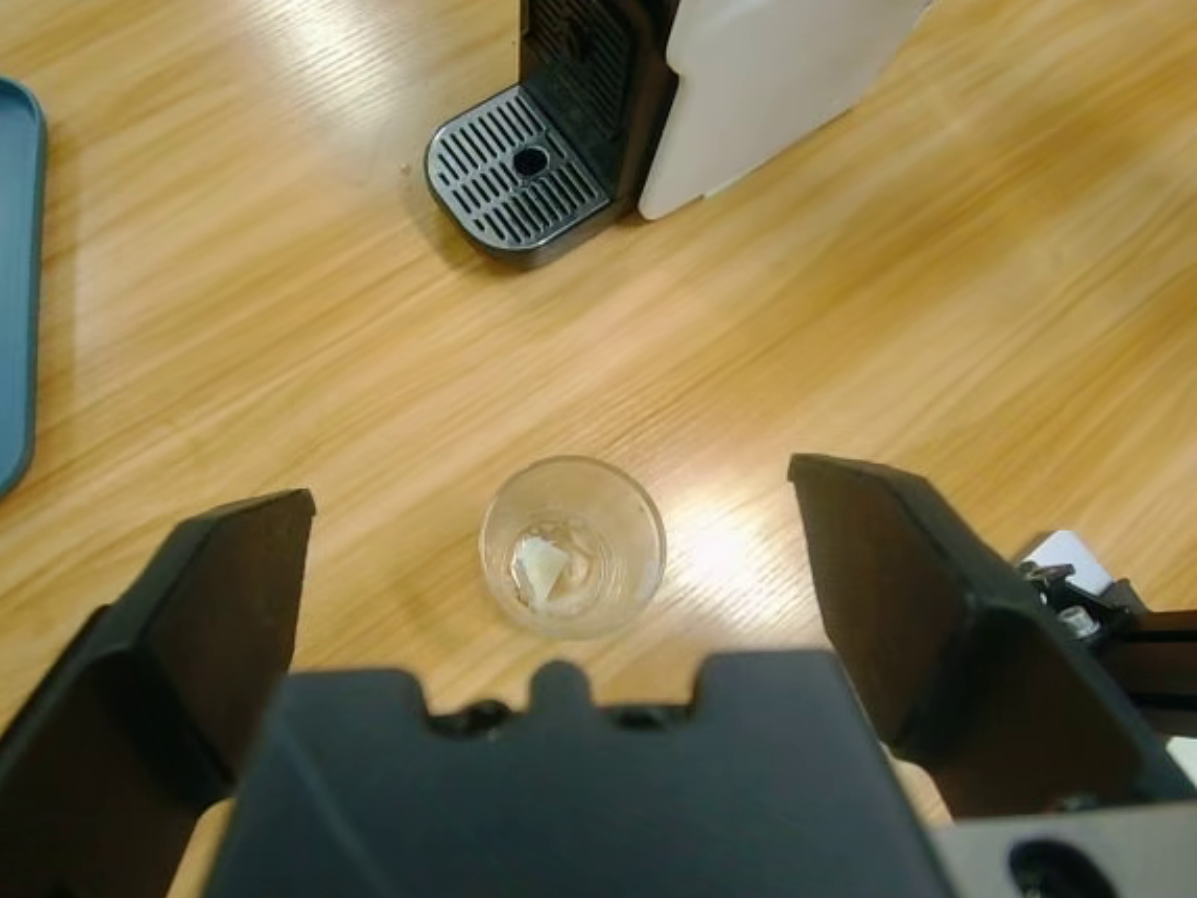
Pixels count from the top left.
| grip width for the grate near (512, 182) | 7.2 centimetres |
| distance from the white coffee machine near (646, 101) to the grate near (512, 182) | 8.3 centimetres |
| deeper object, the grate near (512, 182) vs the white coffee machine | the grate |
